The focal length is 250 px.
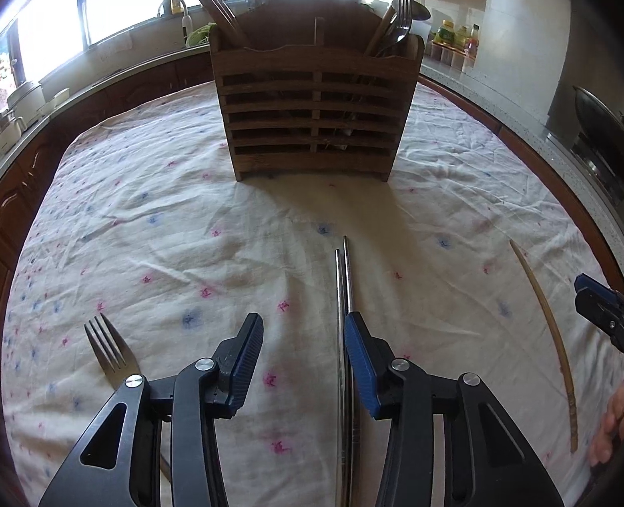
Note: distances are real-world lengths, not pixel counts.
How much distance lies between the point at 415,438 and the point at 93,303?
0.205 metres

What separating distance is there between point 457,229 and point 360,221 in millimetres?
90

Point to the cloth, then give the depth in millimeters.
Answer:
[153, 233], 166 millimeters

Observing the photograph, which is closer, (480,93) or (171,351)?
(171,351)

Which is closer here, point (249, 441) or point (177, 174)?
point (249, 441)

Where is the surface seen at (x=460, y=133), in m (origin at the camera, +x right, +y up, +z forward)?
(0.246, 0.197, 0.318)

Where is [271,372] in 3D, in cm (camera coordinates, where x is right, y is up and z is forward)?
(-2.1, -6.3, 11.9)

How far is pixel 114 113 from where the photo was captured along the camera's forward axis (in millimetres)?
725

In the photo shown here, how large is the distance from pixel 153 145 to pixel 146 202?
123 mm

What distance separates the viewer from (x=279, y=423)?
103 mm

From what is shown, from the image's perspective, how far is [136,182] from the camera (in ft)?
0.669

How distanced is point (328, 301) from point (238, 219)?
9.0 cm

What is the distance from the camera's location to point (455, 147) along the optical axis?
27.9 centimetres

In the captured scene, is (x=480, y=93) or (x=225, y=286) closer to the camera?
(x=225, y=286)

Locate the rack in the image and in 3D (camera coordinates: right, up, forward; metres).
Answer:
(316, 109), at (0.004, 0.106, 0.161)

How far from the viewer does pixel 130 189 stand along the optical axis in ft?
0.647

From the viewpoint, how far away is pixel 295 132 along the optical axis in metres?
0.178

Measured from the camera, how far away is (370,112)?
0.536 ft

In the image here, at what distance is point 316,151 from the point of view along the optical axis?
7.53 inches
